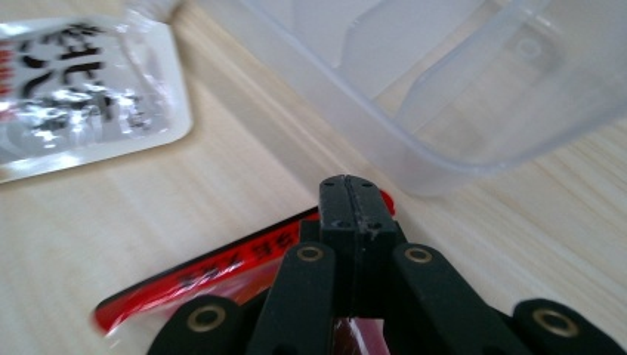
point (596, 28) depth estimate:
17.5 centimetres.
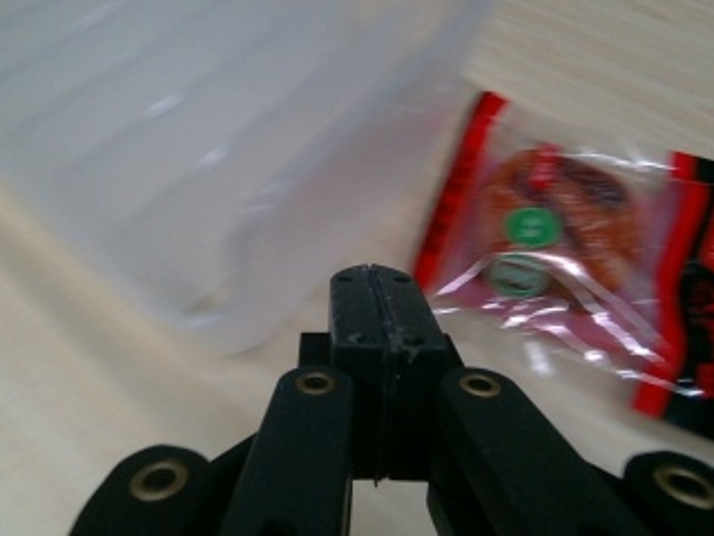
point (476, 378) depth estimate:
7.3 centimetres.
